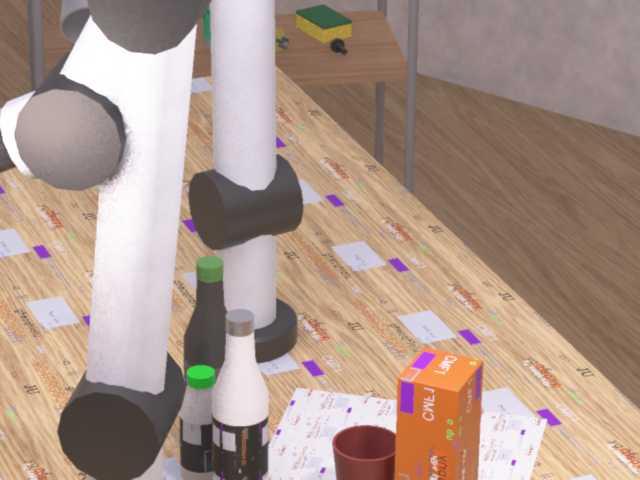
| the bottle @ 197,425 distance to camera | 8.7 ft |
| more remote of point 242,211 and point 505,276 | Point 505,276 |
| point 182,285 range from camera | 10.2 ft |
